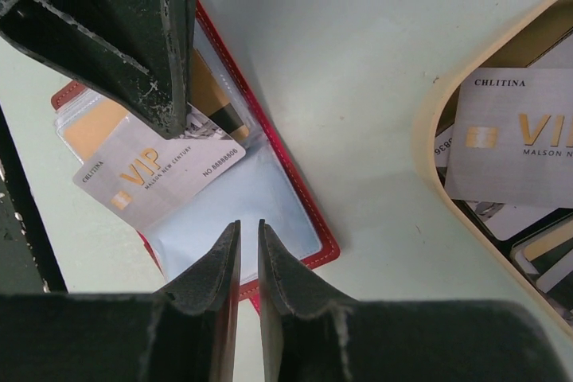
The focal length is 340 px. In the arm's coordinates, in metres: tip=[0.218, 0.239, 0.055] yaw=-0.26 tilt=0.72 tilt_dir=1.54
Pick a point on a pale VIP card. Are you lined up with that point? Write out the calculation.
Pale VIP card: at (517, 159)
Going straight down, the gripper lands at: (263, 208)
Offset right in the image ≈ 0.108 m
Offset up in the image ≈ 0.031 m
Image right, in the arm's axes = (cos(yaw), sin(yaw)) = (cos(-0.26), sin(-0.26)) = (0.966, -0.257)
Image up, in the arm's axes = (-sin(yaw), cos(yaw)) = (0.257, 0.966)
Move = offset right × image right + offset up × image up = 0.108 × (0.966, -0.257) + 0.031 × (0.257, 0.966) = (0.112, 0.002) m
Target = tip + move = (0.218, 0.239) + (0.112, 0.002) = (0.330, 0.241) m
Length of the move = √(0.112² + 0.002²) = 0.112 m
Lined up (within 0.02 m)? 0.112 ≥ 0.02, so no
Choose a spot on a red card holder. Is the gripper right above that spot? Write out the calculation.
Red card holder: at (327, 255)
Going straight down, the gripper lands at: (263, 208)
Offset right in the image ≈ 0.035 m
Offset up in the image ≈ -0.026 m
Image right, in the arm's axes = (cos(yaw), sin(yaw)) = (cos(-0.26), sin(-0.26)) = (0.966, -0.257)
Image up, in the arm's axes = (-sin(yaw), cos(yaw)) = (0.257, 0.966)
Move = offset right × image right + offset up × image up = 0.035 × (0.966, -0.257) + (-0.026) × (0.257, 0.966) = (0.027, -0.034) m
Target = tip + move = (0.218, 0.239) + (0.027, -0.034) = (0.245, 0.205) m
Length of the move = √(0.027² + (-0.034)²) = 0.043 m
Lined up (within 0.02 m)? 0.043 ≥ 0.02, so no
